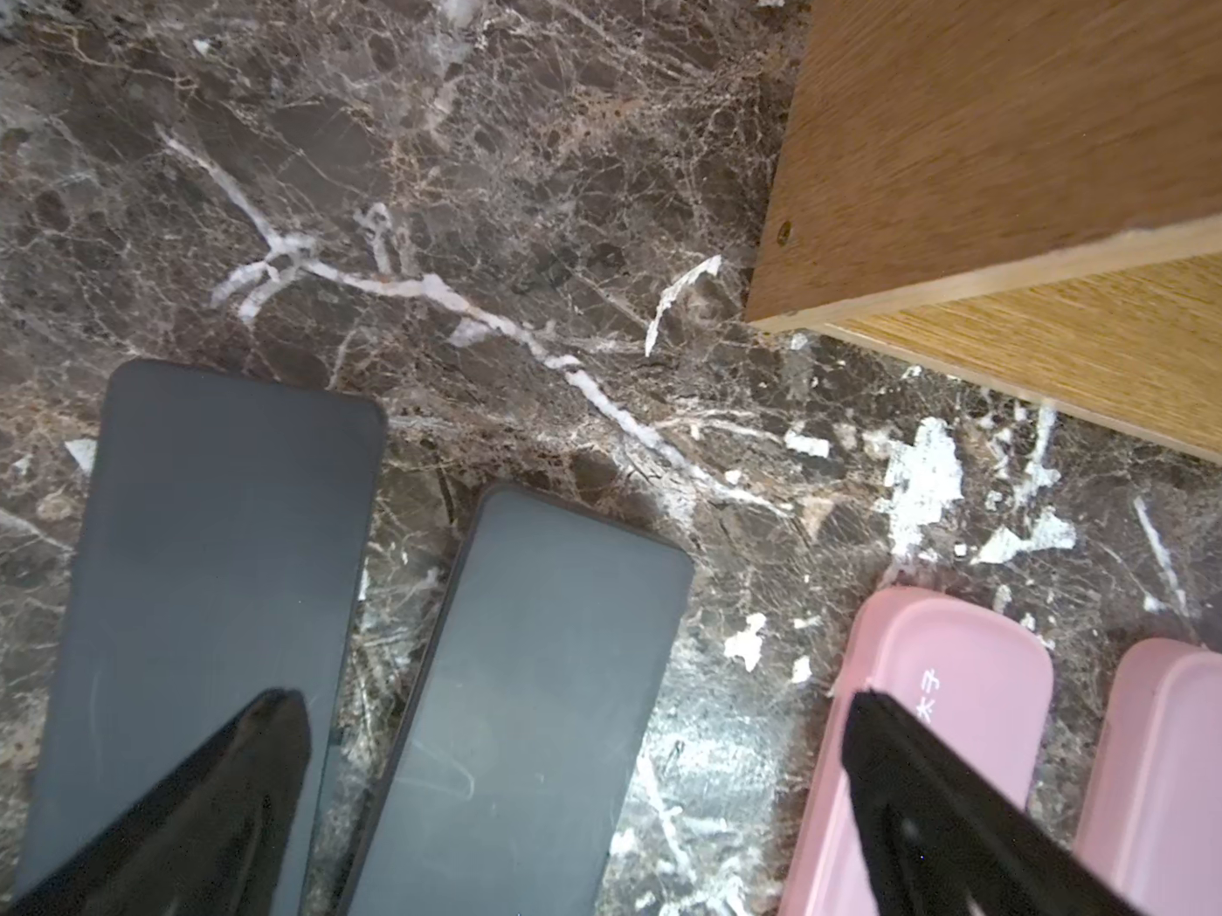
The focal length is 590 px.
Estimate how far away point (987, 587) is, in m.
0.228
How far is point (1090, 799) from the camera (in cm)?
23.7
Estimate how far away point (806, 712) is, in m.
0.213
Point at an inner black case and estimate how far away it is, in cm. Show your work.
Position in the image: (535, 667)
Edges: (411, 696), (633, 763)
Span in the image = √((633 − 411)² + (763 − 696)²) = 232 px
True span ≈ 6.7 cm
Depth = focal length × true span ÷ span in the image = 590 × 6.7 ÷ 232 = 17.0 cm
